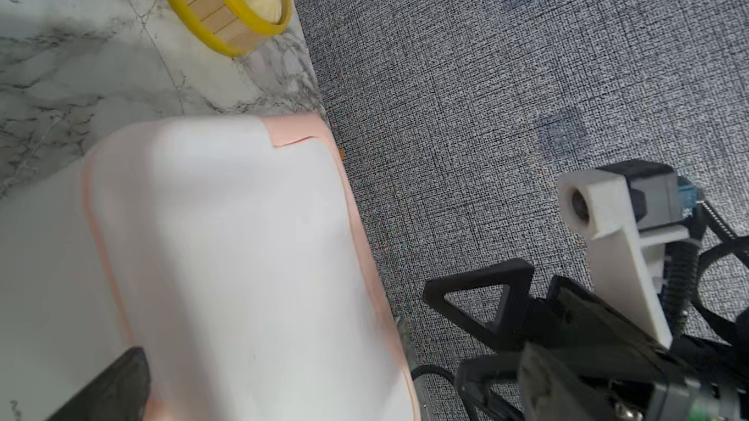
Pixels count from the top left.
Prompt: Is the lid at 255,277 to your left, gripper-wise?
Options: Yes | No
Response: Yes

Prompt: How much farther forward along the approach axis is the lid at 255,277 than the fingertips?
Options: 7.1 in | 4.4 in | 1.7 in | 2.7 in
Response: 1.7 in

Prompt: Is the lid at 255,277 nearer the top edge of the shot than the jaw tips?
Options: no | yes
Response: yes

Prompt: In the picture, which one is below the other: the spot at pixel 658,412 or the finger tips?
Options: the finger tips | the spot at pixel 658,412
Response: the spot at pixel 658,412

